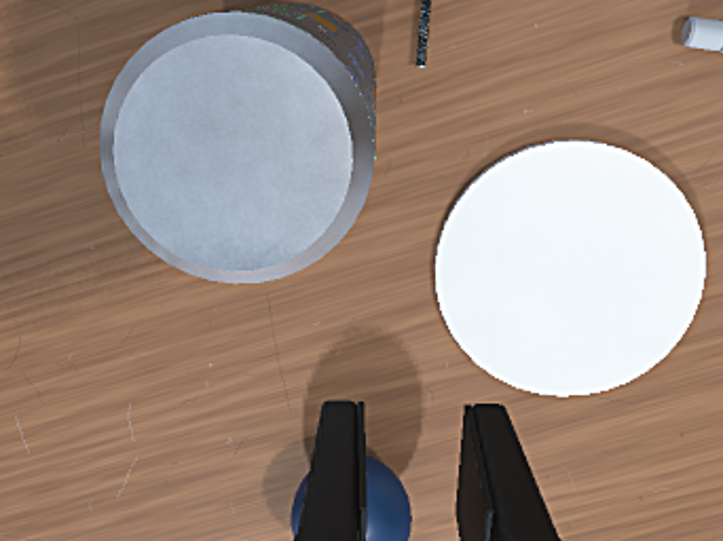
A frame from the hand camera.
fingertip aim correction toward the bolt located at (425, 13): right by 1.7 centimetres, then up by 2.6 centimetres
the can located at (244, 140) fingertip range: 6.6 centimetres
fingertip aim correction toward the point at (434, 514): right by 2.5 centimetres, then down by 16.1 centimetres
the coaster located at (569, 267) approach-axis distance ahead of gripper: 16.7 centimetres
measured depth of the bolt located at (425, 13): 27.3 centimetres
